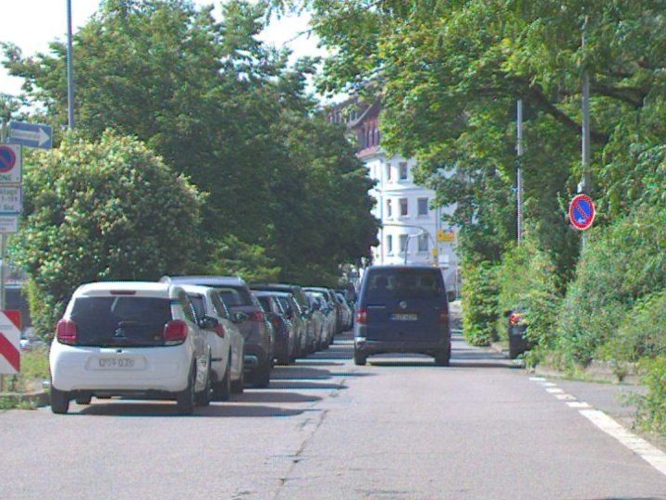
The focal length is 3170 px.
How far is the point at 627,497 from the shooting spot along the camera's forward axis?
20.8m

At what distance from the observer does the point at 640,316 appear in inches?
2020

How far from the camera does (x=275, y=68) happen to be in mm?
75855

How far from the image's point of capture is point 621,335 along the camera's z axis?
51.3 meters

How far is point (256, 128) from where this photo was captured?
7167cm

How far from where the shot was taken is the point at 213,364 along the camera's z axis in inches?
1397

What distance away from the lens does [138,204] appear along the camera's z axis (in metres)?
53.9

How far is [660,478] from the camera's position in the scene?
76.4 ft

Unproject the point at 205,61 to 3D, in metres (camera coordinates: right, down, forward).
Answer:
(-2.87, -4.23, 71.97)

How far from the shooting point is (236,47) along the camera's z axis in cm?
7436
